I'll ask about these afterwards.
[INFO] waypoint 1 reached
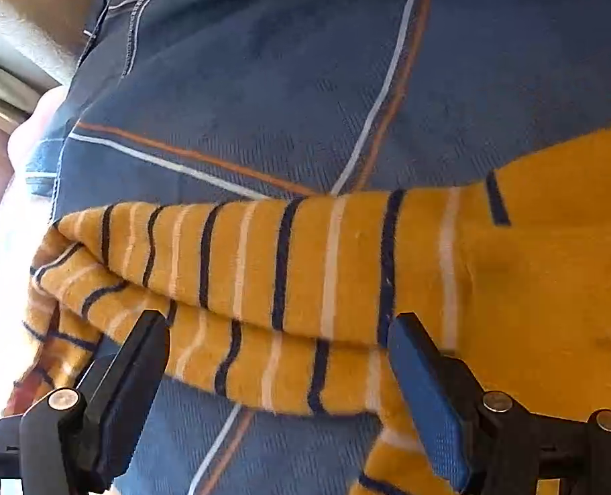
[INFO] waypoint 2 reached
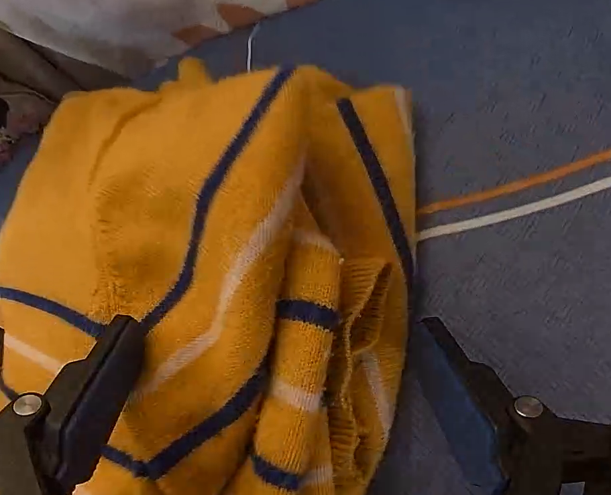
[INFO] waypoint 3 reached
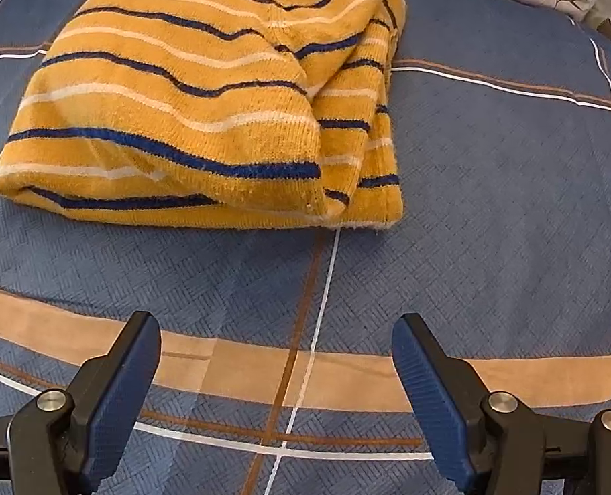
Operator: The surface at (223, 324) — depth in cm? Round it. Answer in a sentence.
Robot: That's 17 cm.
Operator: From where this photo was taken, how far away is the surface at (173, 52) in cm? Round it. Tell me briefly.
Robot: Roughly 17 cm.
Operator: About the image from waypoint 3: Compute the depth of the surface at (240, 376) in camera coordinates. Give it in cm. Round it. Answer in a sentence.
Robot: It's roughly 16 cm from the lens.
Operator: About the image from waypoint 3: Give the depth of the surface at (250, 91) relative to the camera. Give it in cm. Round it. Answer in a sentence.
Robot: The camera is 15 cm from the surface at (250, 91).
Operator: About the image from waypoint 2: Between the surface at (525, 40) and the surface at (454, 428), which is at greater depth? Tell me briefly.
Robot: Farther: the surface at (525, 40)
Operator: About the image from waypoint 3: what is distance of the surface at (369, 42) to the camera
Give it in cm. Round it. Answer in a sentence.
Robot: I'd estimate 20 cm.
